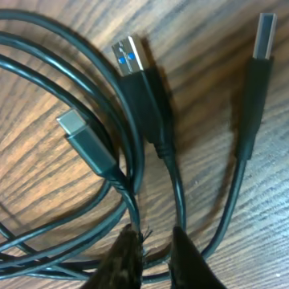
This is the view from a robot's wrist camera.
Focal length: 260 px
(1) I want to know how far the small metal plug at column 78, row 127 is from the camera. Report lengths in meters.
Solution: About 0.095 meters.
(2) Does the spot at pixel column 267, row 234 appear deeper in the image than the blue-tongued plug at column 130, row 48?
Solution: yes
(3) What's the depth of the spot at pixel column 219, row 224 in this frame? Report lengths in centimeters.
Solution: I'd estimate 12.0 centimeters.
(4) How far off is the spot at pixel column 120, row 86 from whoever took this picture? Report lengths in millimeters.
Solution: The camera is 109 millimeters from the spot at pixel column 120, row 86.
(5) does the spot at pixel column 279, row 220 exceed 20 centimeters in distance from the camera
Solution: no
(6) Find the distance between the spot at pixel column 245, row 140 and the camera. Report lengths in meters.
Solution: Depth: 0.094 meters.
